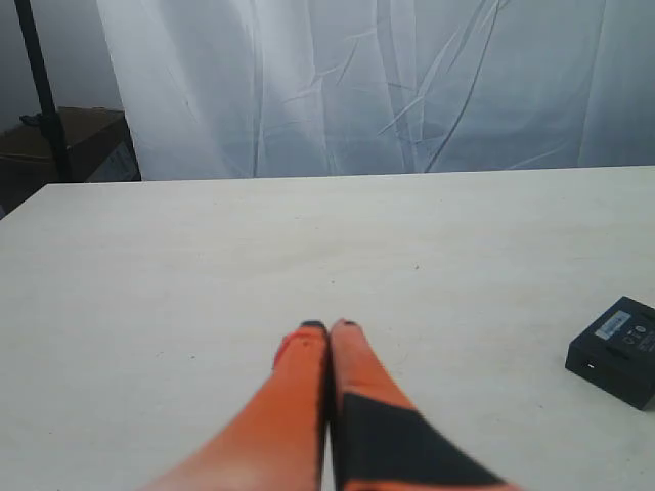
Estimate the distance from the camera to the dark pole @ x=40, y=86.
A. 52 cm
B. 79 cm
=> B.
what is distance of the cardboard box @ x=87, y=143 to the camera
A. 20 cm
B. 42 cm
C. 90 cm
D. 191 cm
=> C.
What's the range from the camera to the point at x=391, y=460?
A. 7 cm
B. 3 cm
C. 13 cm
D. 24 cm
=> A.
